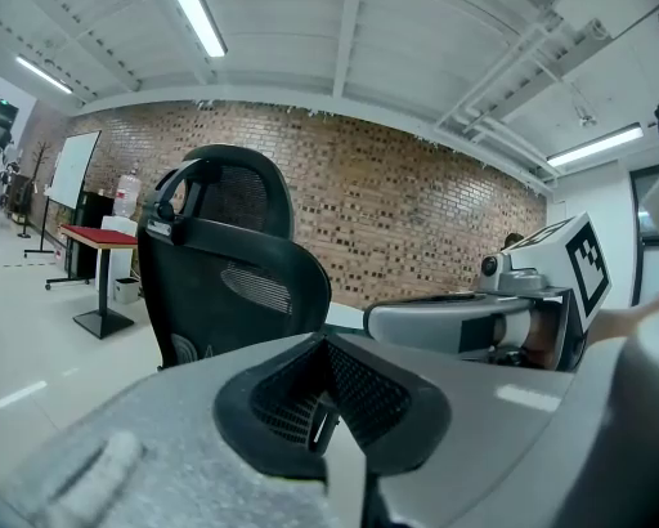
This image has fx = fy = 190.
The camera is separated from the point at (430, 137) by 176.7 cm.
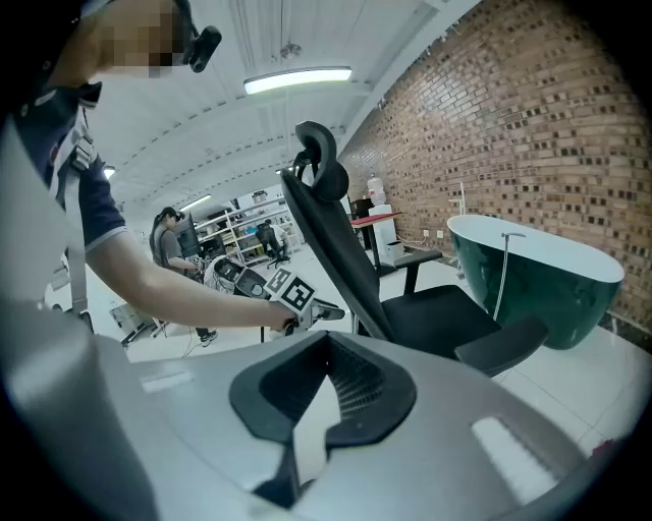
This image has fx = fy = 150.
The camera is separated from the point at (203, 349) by 124.7 cm.
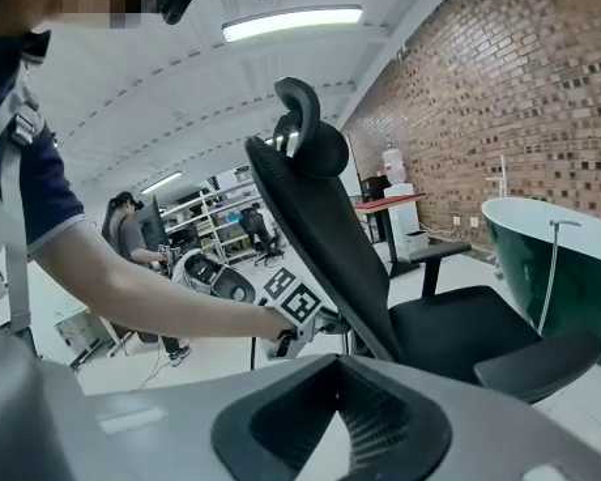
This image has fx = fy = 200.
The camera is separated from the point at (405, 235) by 222.6 cm.
